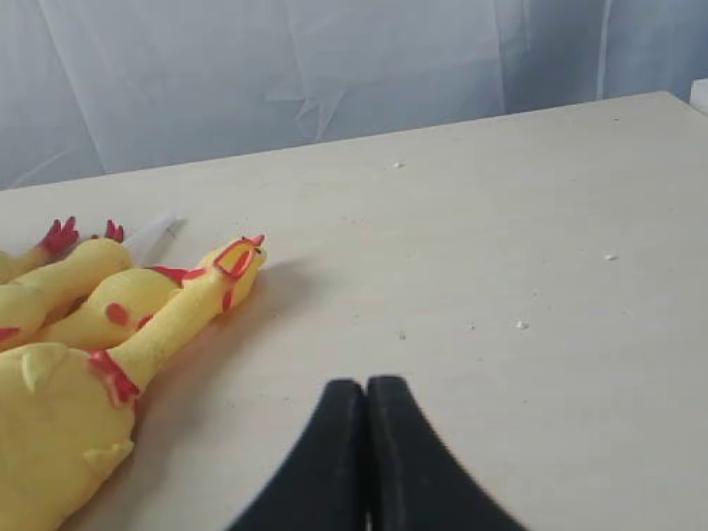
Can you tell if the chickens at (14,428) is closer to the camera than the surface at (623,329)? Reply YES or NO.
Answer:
YES
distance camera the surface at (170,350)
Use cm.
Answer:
I'd estimate 41.7 centimetres.
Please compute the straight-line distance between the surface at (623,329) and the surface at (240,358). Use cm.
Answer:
Close to 23.0 centimetres.
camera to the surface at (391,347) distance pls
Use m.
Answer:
The camera is 0.423 metres from the surface at (391,347).
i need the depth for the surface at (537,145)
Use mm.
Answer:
About 634 millimetres.
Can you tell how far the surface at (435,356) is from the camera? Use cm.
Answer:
Approximately 41.3 centimetres.
